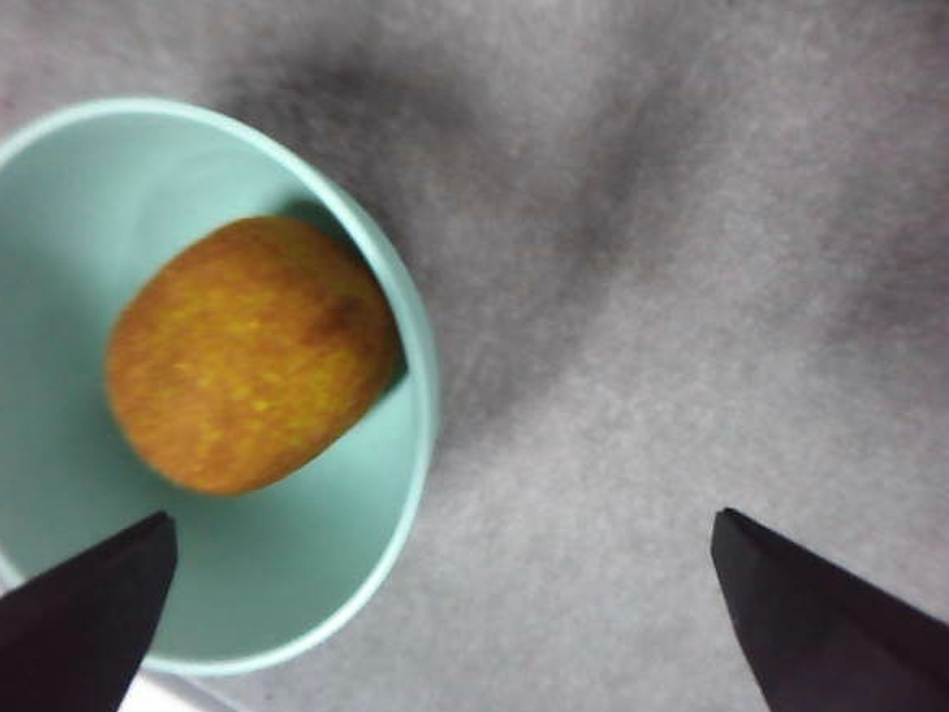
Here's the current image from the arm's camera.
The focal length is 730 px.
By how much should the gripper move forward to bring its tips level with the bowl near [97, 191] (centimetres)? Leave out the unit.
6.9
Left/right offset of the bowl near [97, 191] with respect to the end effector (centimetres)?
left by 8.1
